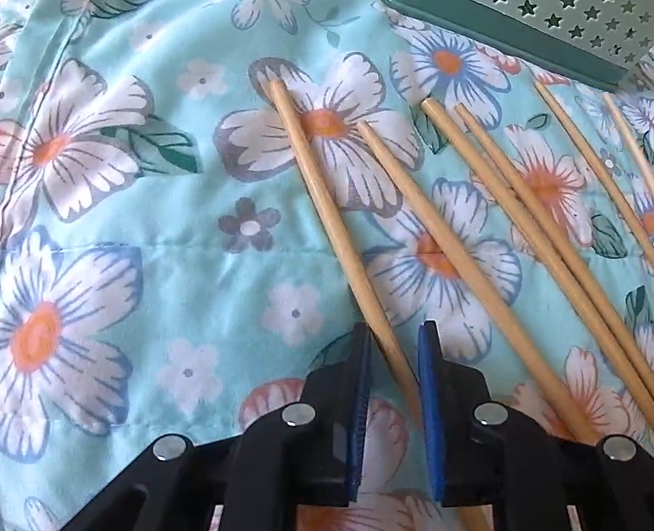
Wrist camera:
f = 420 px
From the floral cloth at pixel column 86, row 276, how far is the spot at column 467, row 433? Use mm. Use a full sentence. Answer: The distance of the floral cloth at pixel column 86, row 276 from the spot at column 467, row 433 is about 105 millimetres.
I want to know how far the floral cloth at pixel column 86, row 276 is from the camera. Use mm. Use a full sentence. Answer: In this image, the depth of the floral cloth at pixel column 86, row 276 is roughly 106 millimetres.
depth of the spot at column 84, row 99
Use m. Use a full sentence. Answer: The estimated depth of the spot at column 84, row 99 from the camera is 0.125 metres.
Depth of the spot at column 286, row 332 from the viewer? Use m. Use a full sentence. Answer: Measured from the camera, the spot at column 286, row 332 is 0.117 metres away.
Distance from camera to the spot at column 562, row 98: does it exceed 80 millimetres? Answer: yes
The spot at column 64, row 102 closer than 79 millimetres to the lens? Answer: no
